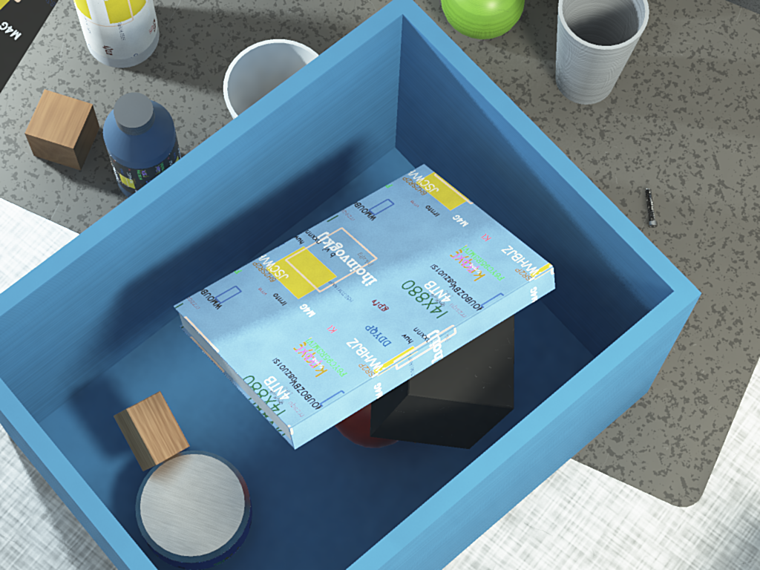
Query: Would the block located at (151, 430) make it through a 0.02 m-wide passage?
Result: No
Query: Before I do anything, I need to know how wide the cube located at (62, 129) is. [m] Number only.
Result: 0.05
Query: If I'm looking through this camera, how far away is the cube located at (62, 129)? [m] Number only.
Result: 1.36
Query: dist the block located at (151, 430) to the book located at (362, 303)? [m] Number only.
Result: 0.21
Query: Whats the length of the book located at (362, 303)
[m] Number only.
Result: 0.22
